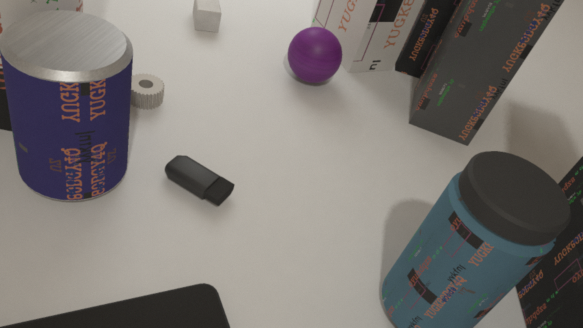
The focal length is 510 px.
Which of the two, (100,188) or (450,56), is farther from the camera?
(450,56)

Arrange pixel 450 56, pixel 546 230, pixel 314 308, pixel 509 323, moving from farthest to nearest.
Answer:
1. pixel 450 56
2. pixel 509 323
3. pixel 314 308
4. pixel 546 230

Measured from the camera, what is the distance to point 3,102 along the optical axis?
1.211 ft

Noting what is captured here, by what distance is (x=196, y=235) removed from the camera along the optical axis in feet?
1.191

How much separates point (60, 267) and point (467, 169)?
0.831 ft

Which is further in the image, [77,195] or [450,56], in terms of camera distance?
[450,56]

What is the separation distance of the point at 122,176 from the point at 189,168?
49mm

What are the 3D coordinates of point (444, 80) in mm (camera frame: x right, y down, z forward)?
(148, -81, 491)

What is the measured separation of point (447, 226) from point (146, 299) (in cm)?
18.4

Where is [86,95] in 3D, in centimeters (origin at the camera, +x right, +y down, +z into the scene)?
(-11.9, -4.0, 29.5)

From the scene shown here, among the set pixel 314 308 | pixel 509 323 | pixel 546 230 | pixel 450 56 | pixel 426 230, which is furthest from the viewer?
pixel 450 56

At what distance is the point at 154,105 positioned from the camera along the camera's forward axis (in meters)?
0.445

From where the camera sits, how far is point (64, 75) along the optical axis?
284mm

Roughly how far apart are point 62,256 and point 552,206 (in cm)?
29.3

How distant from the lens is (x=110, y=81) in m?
0.300

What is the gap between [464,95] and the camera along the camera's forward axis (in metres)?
0.496

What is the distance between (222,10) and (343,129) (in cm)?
22.7

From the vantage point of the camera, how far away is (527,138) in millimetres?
571

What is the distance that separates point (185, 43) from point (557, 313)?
1.361 ft

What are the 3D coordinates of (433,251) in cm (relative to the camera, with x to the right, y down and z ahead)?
(8.4, 5.2, 30.2)

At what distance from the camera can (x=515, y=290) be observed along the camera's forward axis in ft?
1.322

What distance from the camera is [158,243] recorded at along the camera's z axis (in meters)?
0.350
